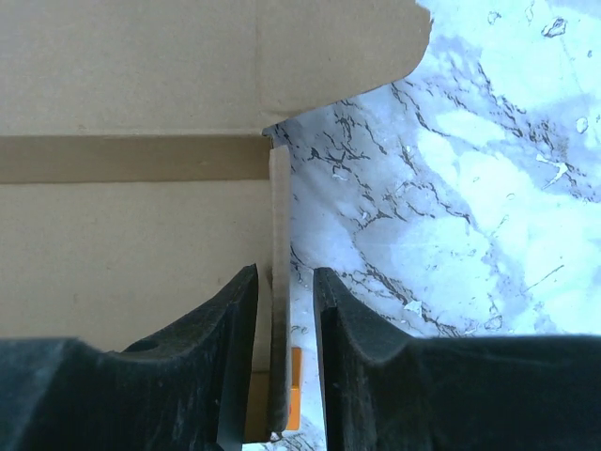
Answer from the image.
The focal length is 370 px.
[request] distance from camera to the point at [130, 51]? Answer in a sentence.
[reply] Measured from the camera, the point at [130, 51] is 0.110m away.
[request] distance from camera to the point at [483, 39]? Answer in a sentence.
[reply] Measured from the camera, the point at [483, 39] is 0.145m away.
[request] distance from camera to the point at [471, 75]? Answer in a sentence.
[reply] Measured from the camera, the point at [471, 75] is 0.150m away.
